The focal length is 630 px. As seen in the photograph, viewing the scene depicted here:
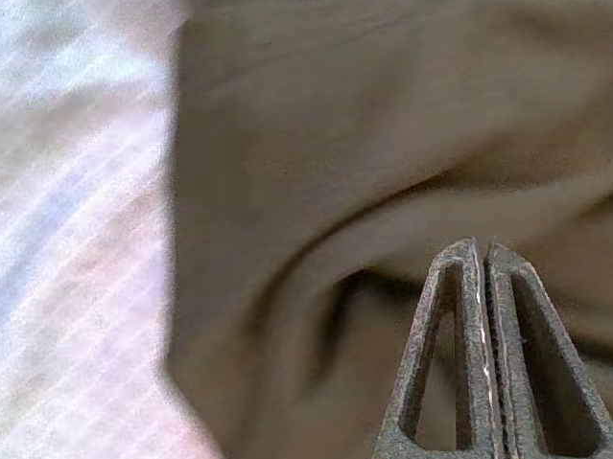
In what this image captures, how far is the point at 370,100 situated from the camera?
0.586 ft

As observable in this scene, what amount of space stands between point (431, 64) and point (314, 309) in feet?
0.248

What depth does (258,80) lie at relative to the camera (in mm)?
188

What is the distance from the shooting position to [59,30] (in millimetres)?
207

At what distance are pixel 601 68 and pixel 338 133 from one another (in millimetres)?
79

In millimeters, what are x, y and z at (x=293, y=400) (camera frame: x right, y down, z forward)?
(-3, 48, 176)

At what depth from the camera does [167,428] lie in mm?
204

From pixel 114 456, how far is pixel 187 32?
132mm

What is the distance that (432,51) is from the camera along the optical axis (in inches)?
6.87

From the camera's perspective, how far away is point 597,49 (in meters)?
0.173

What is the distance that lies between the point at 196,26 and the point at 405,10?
6.1cm

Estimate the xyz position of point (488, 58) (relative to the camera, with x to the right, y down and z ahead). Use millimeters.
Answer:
(52, -48, 174)

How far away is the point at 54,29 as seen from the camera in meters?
0.207

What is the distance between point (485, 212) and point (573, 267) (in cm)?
3.2

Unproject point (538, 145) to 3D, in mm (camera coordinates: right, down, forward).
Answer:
(67, -25, 172)

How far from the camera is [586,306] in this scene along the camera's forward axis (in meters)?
0.173

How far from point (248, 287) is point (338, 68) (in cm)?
6.7

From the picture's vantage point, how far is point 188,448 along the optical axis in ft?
0.669
